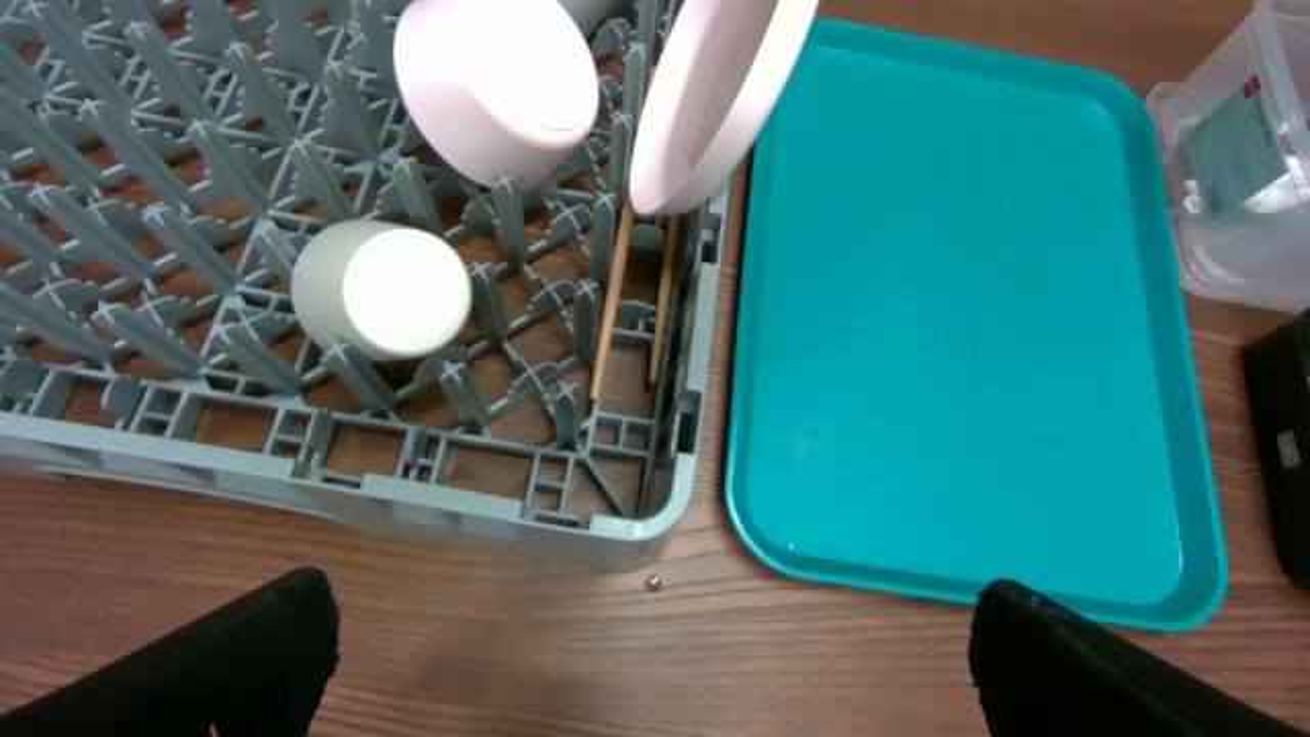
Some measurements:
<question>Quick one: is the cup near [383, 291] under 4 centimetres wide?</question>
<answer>Nope.</answer>
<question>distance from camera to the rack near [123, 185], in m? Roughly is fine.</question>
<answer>About 0.41 metres.</answer>
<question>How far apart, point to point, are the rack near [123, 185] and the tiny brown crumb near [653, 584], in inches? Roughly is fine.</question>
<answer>About 16 inches.</answer>
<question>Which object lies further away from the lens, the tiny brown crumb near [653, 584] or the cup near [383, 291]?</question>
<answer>The tiny brown crumb.</answer>
